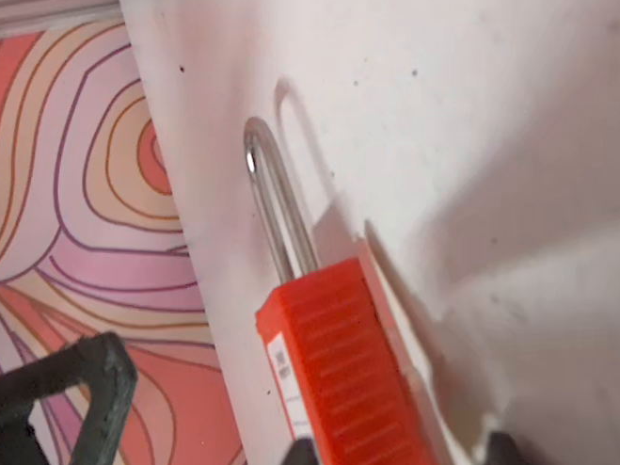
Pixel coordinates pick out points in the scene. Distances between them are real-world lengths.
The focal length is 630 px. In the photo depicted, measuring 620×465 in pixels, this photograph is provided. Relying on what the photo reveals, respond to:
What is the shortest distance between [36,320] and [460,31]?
2.200 ft

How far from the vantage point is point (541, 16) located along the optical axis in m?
0.062

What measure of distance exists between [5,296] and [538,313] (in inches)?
26.67

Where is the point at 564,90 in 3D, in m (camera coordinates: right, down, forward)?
(0.027, -0.014, 0.062)

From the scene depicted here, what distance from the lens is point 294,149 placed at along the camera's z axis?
0.172m

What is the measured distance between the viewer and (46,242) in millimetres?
692

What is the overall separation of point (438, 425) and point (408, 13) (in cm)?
7.5

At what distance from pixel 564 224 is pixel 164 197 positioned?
0.676 metres

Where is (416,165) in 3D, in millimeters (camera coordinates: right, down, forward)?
(18, -11, 102)

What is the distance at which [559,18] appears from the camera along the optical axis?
59 mm

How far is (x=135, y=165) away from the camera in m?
0.719

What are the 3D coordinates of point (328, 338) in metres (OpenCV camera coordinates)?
(0.005, 0.019, 0.136)

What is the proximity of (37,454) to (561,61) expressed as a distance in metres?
0.209

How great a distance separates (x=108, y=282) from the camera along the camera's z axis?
2.282ft

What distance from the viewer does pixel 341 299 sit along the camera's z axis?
138 mm

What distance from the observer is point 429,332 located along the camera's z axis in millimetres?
119

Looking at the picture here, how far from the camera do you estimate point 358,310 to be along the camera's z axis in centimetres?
13.7

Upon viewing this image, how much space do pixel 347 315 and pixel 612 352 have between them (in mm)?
72
